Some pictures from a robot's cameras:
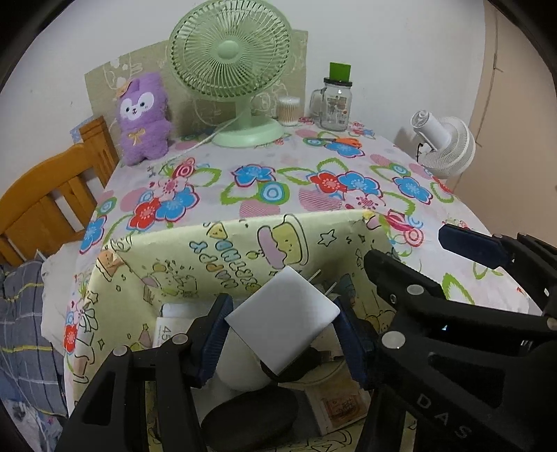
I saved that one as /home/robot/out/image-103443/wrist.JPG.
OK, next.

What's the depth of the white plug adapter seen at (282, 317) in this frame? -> 9.7 centimeters.
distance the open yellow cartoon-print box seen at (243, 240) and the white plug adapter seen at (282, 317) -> 5.7 centimeters.
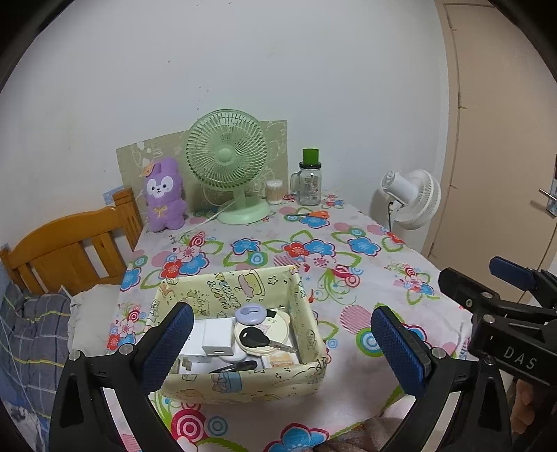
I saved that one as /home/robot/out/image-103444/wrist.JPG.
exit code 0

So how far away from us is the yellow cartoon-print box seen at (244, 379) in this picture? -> 16.0 centimeters.
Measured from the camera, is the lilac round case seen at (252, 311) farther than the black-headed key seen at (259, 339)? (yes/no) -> Yes.
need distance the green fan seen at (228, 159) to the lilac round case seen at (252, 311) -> 35.0 centimeters.
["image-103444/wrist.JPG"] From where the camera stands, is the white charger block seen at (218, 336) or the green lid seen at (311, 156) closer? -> The white charger block.
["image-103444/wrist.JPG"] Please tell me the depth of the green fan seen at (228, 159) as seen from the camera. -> 46.4 centimeters.
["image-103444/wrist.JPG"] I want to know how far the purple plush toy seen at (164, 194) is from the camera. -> 55.3 centimeters.
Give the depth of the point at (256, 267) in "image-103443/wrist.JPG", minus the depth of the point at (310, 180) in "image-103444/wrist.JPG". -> -50.5 centimeters.
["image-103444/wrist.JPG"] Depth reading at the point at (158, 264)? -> 45.6 centimeters.
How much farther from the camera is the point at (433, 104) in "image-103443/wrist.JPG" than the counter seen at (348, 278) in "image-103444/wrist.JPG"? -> 22.1 centimeters.
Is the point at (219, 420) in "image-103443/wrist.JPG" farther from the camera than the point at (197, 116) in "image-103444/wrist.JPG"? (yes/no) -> No.
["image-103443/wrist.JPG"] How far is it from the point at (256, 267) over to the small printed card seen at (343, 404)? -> 11.8 centimeters.
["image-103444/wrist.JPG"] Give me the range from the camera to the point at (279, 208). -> 68.8 centimeters.
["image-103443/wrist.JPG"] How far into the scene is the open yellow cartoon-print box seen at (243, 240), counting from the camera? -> 13.3 centimeters.
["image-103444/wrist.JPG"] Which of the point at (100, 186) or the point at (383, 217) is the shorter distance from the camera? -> The point at (100, 186).
